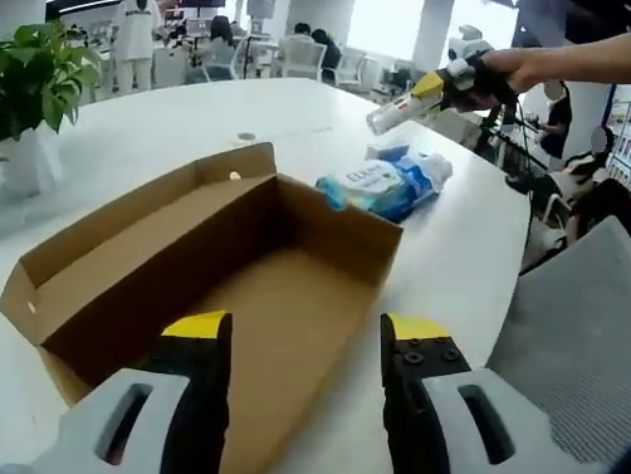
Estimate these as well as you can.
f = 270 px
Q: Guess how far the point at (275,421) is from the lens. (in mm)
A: The point at (275,421) is at a depth of 180 mm.
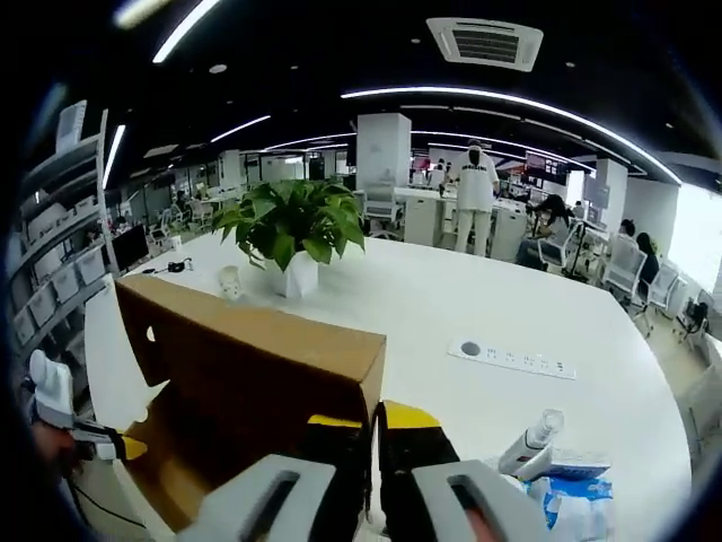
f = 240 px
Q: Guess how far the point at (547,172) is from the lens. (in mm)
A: The point at (547,172) is at a depth of 2248 mm.
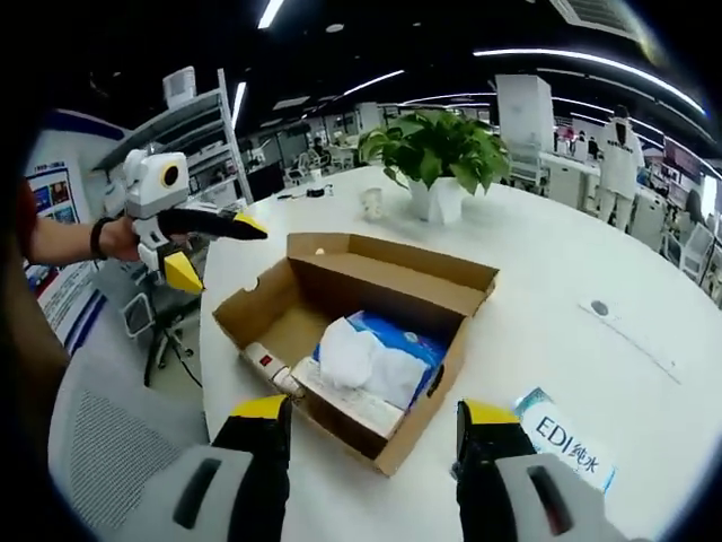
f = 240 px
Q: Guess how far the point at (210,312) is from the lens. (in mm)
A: The point at (210,312) is at a depth of 435 mm.
